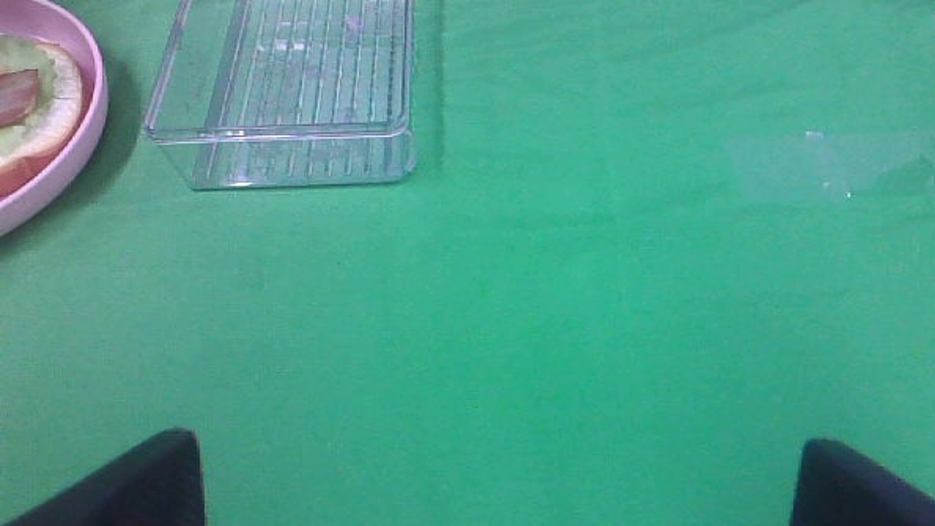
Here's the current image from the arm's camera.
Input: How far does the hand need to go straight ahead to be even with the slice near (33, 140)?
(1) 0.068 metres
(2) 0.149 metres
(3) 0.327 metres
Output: 3
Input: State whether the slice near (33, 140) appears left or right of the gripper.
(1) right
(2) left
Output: 2
